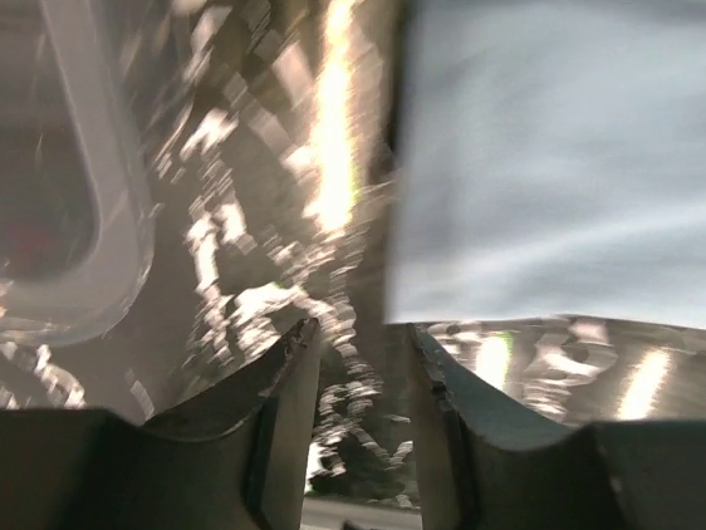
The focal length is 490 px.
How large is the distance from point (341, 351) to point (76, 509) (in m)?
0.199

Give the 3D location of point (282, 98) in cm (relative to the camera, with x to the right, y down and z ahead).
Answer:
(-2.4, -5.8, 17.0)

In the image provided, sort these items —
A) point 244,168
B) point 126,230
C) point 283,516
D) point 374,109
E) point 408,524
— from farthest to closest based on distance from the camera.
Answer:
1. point 408,524
2. point 126,230
3. point 244,168
4. point 374,109
5. point 283,516

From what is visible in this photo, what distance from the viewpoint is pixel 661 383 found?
21.1cm

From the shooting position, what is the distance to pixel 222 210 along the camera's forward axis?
0.200 metres

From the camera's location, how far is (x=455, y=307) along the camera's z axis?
0.678ft

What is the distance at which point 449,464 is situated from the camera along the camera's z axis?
8.4 centimetres

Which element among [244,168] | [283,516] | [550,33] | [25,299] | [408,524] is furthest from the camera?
[408,524]

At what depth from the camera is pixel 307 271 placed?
0.210m

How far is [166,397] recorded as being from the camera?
0.903 feet

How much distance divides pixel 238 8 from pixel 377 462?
234mm

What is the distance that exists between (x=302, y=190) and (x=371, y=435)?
0.476ft

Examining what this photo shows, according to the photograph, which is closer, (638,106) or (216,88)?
(638,106)

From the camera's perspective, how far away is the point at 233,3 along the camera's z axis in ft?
0.512

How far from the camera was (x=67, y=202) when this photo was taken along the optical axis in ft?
0.693

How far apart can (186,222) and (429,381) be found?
0.139 meters

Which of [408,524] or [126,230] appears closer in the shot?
[126,230]

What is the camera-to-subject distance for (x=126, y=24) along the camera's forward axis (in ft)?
0.541

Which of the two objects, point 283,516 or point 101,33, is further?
point 101,33

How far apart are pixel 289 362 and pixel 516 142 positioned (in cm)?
11.0

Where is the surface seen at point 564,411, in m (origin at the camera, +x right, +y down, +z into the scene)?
(0.102, 0.070, 0.230)

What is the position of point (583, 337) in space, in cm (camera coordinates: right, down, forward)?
(9.8, 3.1, 20.4)

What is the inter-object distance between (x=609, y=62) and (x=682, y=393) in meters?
0.153
